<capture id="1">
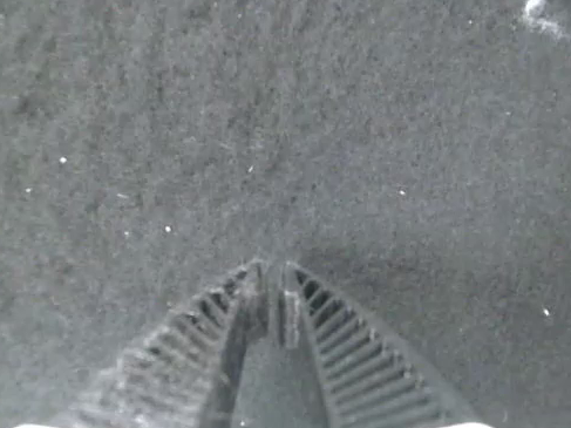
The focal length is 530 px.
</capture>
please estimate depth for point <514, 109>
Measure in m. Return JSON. {"answer_m": 0.136}
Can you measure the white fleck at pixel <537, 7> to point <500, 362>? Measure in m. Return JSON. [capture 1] {"answer_m": 0.092}
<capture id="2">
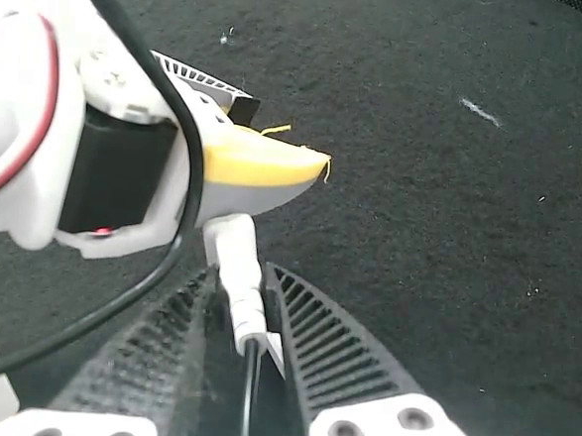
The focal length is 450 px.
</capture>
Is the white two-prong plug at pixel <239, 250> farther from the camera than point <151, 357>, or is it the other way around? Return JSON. {"answer": "white two-prong plug at pixel <239, 250>"}
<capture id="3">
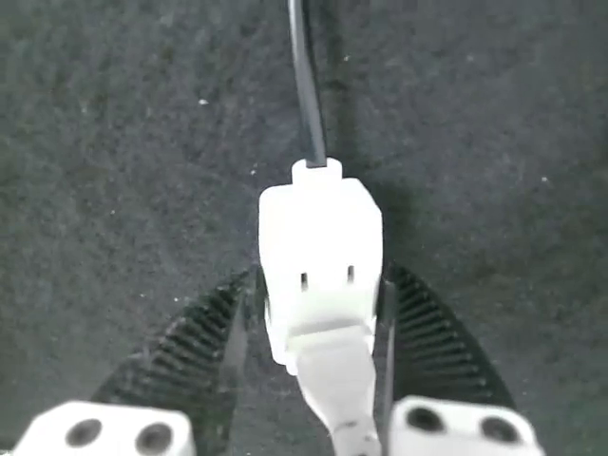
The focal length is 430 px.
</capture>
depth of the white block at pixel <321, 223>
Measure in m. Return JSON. {"answer_m": 0.105}
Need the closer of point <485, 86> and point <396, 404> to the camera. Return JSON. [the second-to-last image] {"answer": "point <396, 404>"}
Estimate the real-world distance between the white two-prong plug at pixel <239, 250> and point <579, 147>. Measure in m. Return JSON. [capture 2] {"answer_m": 0.277}
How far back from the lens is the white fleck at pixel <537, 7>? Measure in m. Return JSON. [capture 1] {"answer_m": 0.136}
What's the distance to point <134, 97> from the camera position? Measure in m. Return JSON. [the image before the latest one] {"answer_m": 0.099}
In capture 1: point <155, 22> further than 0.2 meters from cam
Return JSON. {"answer": false}
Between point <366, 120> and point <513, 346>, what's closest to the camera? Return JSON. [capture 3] {"answer": "point <366, 120>"}
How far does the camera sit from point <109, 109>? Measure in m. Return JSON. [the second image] {"answer_m": 0.096}
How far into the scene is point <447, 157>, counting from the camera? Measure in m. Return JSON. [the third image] {"answer_m": 0.111}
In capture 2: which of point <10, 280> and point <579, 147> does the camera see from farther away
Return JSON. {"answer": "point <579, 147>"}
